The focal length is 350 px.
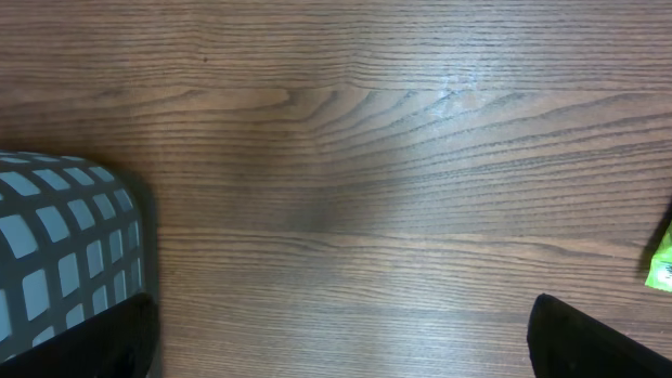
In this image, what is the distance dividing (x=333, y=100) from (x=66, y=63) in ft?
0.765

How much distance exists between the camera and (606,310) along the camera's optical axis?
305mm

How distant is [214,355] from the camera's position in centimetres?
35.0

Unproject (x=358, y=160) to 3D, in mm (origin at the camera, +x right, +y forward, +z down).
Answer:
(19, 297, -24)

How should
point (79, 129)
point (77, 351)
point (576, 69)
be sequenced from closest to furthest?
1. point (77, 351)
2. point (576, 69)
3. point (79, 129)

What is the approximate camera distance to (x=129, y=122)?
0.308m

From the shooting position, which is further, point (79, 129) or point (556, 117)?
point (79, 129)

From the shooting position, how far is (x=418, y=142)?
29.0 centimetres

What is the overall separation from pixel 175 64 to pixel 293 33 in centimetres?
10.3

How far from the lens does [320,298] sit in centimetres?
32.6

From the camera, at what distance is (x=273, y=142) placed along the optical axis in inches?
11.82

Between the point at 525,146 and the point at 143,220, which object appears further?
the point at 143,220

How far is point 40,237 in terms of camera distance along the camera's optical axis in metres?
0.185

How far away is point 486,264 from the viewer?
30.6cm

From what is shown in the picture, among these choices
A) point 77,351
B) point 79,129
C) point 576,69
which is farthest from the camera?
point 79,129

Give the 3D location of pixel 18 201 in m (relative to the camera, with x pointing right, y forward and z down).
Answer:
(-0.166, 0.184, 0.007)

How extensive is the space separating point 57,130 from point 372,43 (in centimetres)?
28.8

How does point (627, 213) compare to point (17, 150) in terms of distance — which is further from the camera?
point (17, 150)

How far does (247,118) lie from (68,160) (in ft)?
0.443

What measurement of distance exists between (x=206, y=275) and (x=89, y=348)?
279mm

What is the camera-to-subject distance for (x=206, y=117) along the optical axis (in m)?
0.301

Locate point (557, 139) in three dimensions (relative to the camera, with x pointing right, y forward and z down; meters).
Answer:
(0.178, 0.279, -0.040)

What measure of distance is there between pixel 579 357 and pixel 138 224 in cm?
29.3
